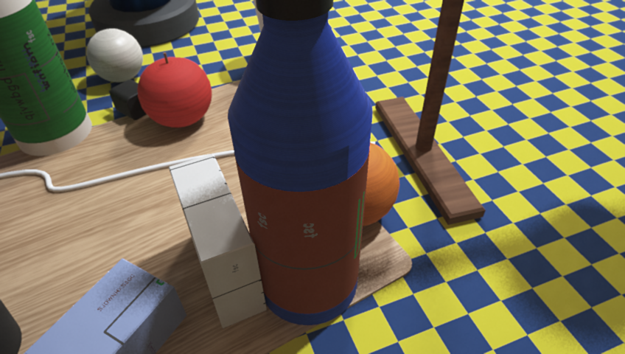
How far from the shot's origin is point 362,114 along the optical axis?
0.628ft

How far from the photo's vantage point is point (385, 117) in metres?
0.42

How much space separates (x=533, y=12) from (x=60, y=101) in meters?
0.59

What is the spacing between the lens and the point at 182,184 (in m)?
0.27

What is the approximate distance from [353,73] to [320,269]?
10.8 cm

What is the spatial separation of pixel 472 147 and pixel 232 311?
0.26 meters

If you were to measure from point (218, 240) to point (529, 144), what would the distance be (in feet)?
1.02

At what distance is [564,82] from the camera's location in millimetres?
480

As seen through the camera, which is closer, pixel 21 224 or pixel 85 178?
pixel 21 224

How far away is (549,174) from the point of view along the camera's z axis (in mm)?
379

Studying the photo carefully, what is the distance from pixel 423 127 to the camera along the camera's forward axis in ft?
1.21

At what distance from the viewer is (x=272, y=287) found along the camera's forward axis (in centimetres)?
26.4

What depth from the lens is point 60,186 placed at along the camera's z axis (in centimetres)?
37.1

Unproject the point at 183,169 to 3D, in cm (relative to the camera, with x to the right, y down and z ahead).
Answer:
(-8.3, -0.5, 28.2)

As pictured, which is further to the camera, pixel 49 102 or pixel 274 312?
pixel 49 102

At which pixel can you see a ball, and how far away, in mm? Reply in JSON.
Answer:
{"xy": [114, 55], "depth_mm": 461}

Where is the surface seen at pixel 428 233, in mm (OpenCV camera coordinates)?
(89, 43, 336)

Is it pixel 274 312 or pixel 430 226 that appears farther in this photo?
pixel 430 226
